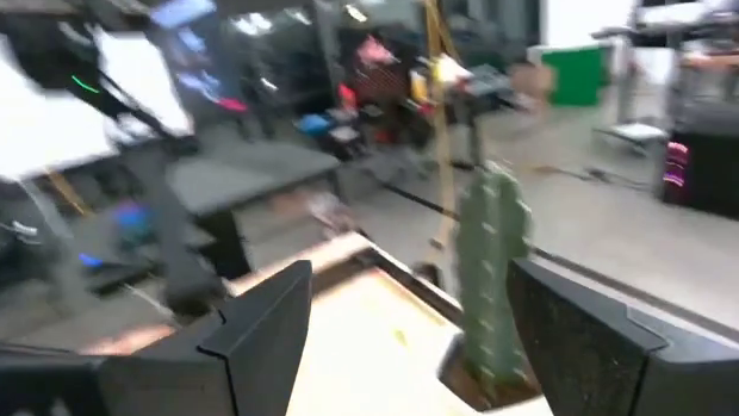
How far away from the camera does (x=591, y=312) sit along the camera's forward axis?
0.071m

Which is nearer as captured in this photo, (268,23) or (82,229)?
(82,229)

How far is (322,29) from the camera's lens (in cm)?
363.3

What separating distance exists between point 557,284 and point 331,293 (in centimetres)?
75.8

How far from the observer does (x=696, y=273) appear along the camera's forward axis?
78.15 inches

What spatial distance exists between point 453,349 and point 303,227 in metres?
2.846

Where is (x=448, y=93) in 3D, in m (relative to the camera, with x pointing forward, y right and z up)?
(3.182, 0.659, 0.949)

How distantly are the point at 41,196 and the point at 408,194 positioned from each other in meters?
2.812

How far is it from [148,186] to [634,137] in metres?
4.107

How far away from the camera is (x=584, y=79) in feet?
15.434

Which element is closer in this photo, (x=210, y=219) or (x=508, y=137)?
(x=210, y=219)

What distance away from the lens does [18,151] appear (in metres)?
2.626

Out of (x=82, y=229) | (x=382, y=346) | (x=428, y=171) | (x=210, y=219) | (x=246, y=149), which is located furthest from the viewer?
(x=428, y=171)

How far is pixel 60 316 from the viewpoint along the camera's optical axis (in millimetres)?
2573

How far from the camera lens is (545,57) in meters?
4.889

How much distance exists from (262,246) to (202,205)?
203.2 cm

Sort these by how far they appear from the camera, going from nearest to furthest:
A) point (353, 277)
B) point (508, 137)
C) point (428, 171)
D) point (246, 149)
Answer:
point (353, 277)
point (246, 149)
point (428, 171)
point (508, 137)

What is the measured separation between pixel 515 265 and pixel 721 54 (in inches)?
151.15

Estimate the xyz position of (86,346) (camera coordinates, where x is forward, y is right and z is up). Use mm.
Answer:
(2229, -1638, -800)

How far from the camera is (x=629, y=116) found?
405.2 centimetres

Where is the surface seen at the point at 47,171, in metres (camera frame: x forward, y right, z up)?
(2.708, -2.262, 0.259)

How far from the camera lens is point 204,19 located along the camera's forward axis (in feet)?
3.488
